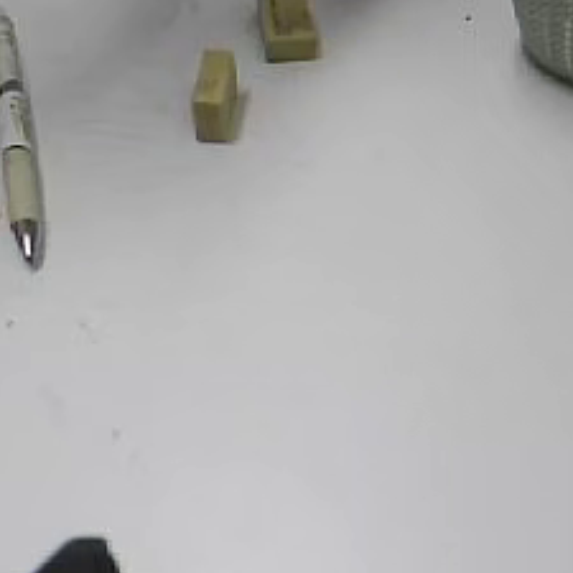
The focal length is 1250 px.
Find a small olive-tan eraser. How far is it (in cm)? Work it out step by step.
Location: (220, 67)
Opposite edges: (215, 49), (215, 141)
Apparent span = 141 - 49 = 92 px
True span ≈ 3.6 cm
Depth = focal length * true span / apparent span = 1250 * 3.6 / 92 = 48.9 cm
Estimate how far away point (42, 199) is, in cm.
46.4
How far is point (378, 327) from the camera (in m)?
0.434
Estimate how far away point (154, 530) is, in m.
0.381
